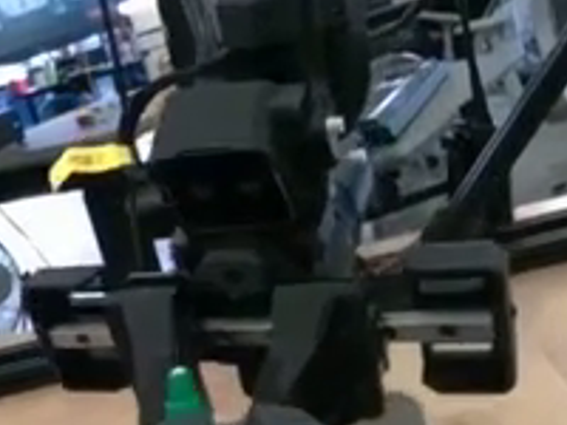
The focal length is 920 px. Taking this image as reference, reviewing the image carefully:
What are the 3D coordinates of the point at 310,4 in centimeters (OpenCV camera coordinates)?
(0.8, -7.7, 35.4)

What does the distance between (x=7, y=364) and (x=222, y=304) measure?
1.617 feet

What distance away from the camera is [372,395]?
1.044 ft

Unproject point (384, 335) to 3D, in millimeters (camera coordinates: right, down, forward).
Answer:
(33, 43, 322)

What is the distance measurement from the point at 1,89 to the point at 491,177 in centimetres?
94.0

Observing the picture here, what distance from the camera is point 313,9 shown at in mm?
356

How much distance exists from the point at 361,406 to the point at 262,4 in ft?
0.498

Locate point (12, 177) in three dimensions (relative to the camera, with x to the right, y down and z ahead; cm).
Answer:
(-36.4, -4.8, 119.8)

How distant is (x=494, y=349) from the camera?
315mm

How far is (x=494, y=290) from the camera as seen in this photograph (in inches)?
11.90

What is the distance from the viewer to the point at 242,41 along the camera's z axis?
1.175 ft

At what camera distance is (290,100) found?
12.54 inches

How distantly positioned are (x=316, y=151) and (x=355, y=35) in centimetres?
6.7

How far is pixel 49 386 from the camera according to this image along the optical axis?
0.737 meters

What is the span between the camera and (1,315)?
3.224 meters

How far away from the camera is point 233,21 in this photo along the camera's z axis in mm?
354

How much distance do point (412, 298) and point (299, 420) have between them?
0.220 meters
